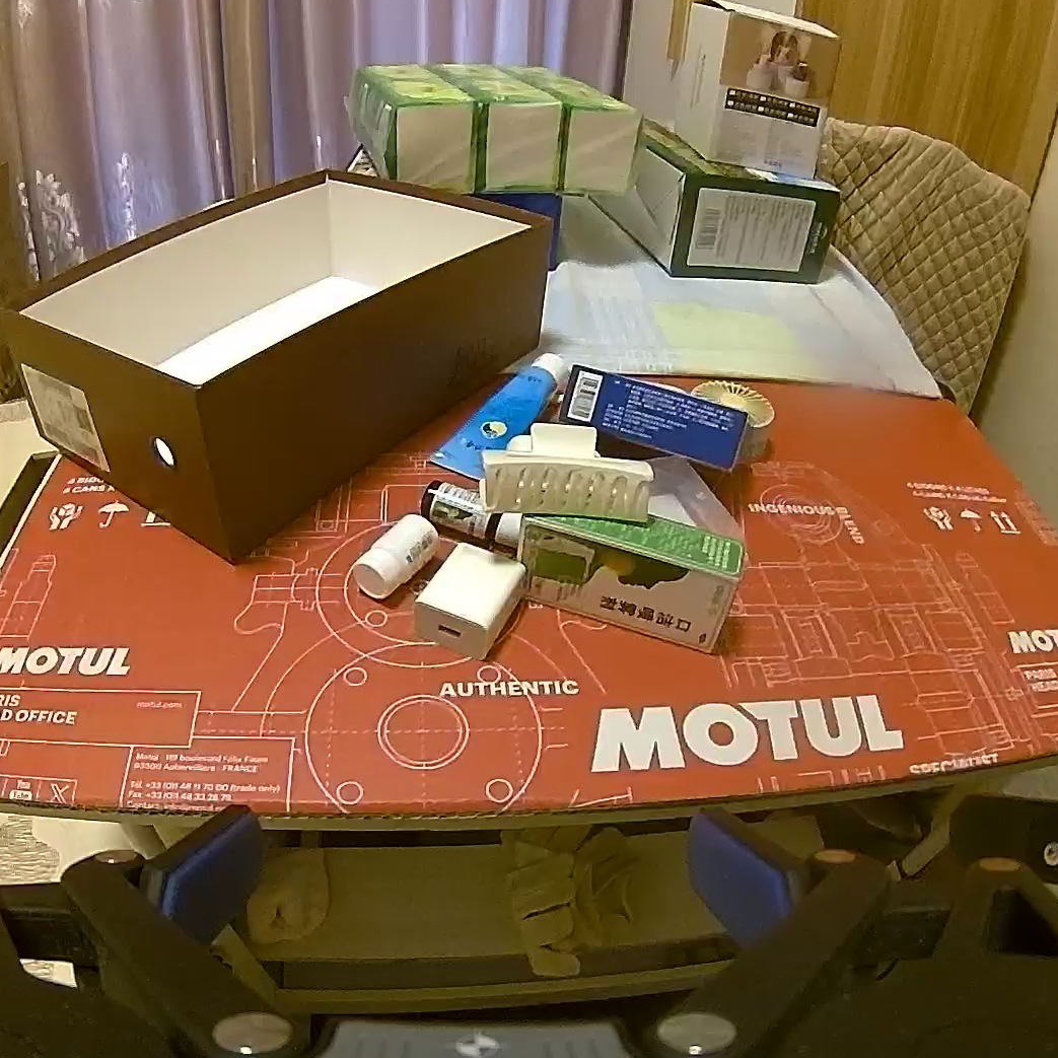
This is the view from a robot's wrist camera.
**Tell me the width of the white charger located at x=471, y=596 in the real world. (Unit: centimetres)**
roughly 4.5 cm

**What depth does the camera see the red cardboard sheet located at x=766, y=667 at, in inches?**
roughly 15.4 in

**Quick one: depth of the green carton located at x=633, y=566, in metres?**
roughly 0.373 m

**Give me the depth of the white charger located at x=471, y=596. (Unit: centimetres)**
roughly 38.0 cm

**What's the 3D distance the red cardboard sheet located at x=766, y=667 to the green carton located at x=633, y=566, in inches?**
roughly 3.8 in

